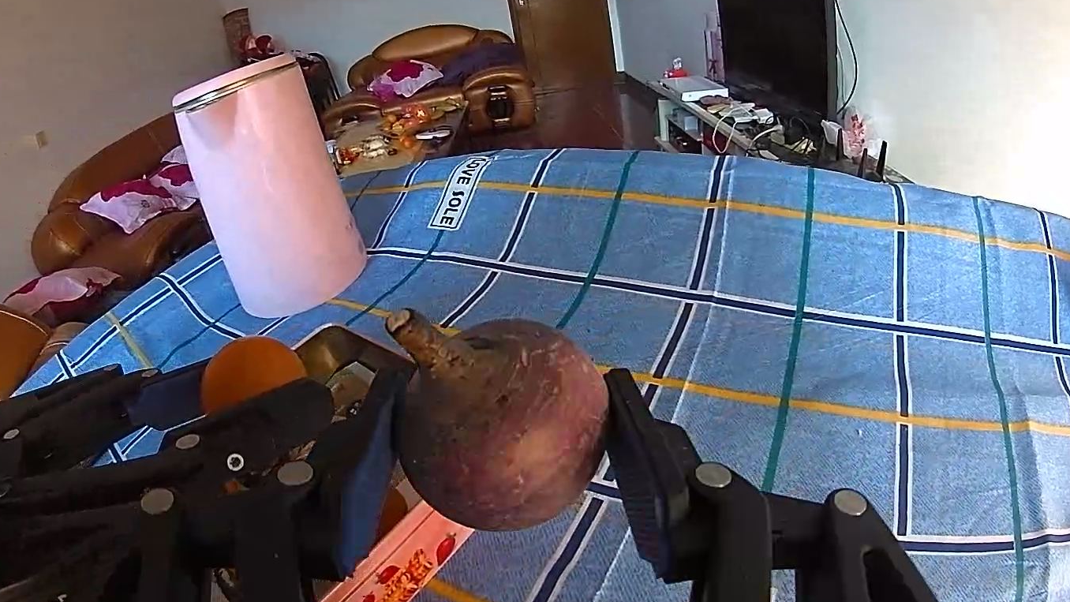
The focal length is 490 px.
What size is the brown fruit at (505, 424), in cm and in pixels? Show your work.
True size ≈ 4.1 cm
Edge pixels: (400, 417), (604, 431)
Size in the image = √((604 - 400)² + (431 - 417)²) = 204 px
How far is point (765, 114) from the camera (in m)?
1.54
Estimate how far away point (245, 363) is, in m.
0.13
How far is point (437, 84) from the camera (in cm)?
338.7
